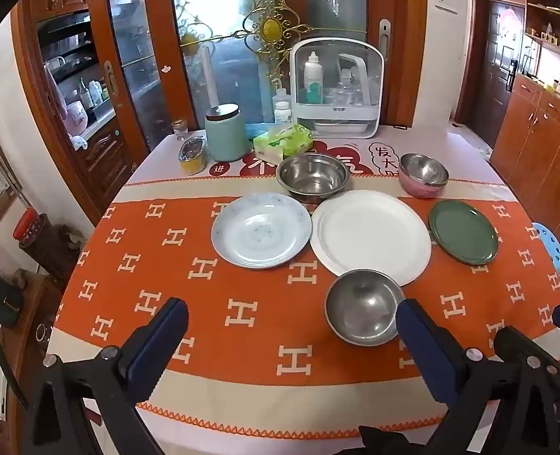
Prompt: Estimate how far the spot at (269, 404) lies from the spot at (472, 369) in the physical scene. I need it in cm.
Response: 28.8 centimeters

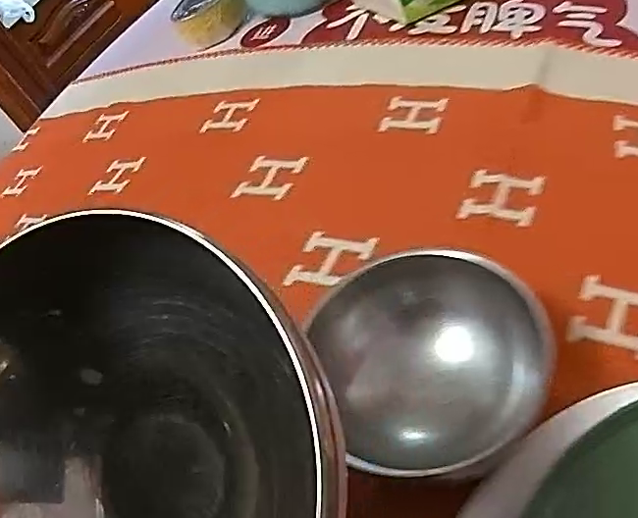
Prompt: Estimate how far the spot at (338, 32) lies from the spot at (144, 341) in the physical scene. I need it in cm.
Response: 49.1 centimeters

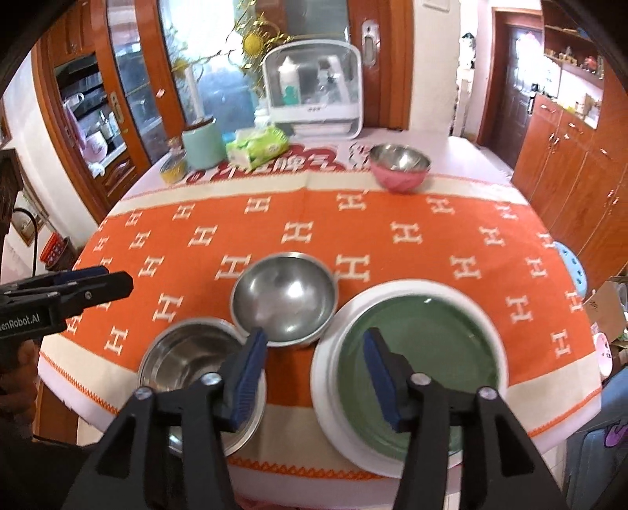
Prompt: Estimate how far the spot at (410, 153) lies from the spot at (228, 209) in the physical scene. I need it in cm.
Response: 37.7 centimeters

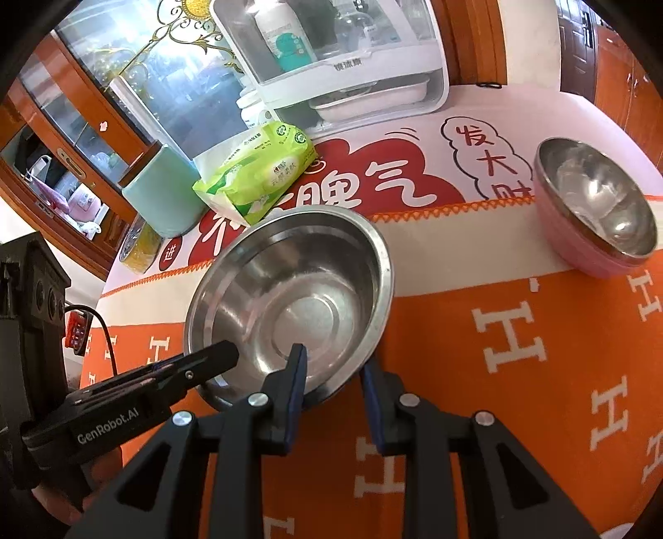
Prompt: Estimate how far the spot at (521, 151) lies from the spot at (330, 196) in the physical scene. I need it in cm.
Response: 23.3 centimeters

